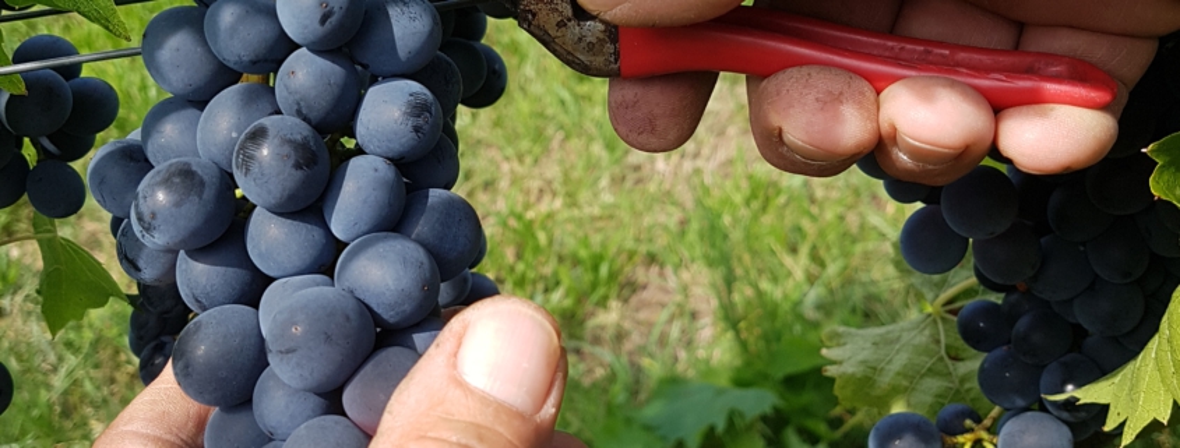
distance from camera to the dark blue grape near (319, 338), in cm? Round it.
Roughly 24 centimeters from the viewpoint.
